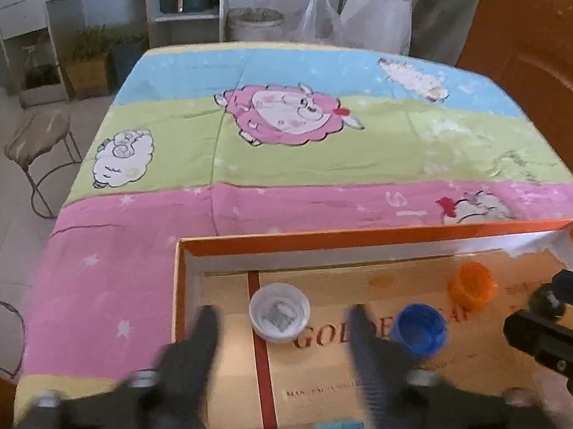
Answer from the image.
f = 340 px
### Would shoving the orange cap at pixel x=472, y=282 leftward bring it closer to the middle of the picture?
yes

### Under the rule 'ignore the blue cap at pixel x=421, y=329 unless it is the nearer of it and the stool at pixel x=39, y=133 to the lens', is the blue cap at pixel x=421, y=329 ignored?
no

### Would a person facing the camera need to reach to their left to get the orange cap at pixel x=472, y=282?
yes

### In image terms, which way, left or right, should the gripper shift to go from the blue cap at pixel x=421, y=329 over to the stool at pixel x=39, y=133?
left

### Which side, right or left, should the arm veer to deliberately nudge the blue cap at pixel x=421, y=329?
right

